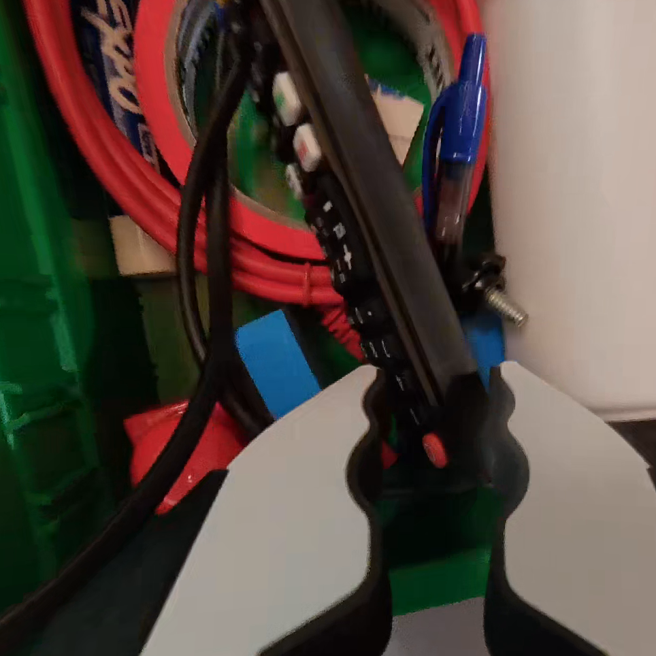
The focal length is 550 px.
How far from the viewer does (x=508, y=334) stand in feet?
0.526

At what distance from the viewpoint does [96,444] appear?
0.152 m

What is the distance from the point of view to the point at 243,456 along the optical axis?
9.9 cm

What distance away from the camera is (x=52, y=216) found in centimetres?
15.5

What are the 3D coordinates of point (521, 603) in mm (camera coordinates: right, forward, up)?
(25, 62, -35)

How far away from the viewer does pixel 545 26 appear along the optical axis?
0.142 meters

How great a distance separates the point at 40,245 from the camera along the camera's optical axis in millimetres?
149

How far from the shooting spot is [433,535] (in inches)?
6.45

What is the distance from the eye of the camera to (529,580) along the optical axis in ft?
0.212

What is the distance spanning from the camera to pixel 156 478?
11.8 centimetres
